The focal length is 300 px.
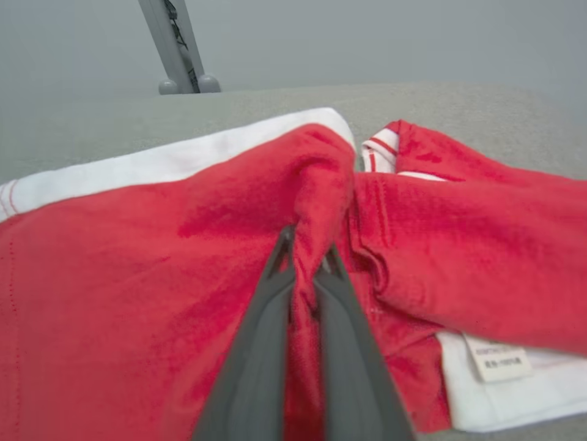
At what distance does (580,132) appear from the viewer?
25.0 centimetres

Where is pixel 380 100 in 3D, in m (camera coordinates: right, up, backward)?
(0.081, 0.112, -0.275)

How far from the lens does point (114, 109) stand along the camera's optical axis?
26.6 centimetres

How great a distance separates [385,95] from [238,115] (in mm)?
140

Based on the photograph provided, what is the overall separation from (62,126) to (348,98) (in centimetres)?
24.6

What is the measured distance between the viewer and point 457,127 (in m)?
0.247

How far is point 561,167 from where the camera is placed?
0.708ft

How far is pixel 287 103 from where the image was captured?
267 millimetres

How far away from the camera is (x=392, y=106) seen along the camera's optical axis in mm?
267

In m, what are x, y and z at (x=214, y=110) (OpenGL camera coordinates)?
(-0.067, 0.095, -0.261)

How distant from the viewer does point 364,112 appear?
0.258m

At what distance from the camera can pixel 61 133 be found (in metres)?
0.244

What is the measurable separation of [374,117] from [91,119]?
239 mm

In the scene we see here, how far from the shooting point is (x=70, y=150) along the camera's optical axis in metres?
0.228

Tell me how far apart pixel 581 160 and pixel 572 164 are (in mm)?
12

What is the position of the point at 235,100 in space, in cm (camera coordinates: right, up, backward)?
(-5.2, 10.8, -27.2)
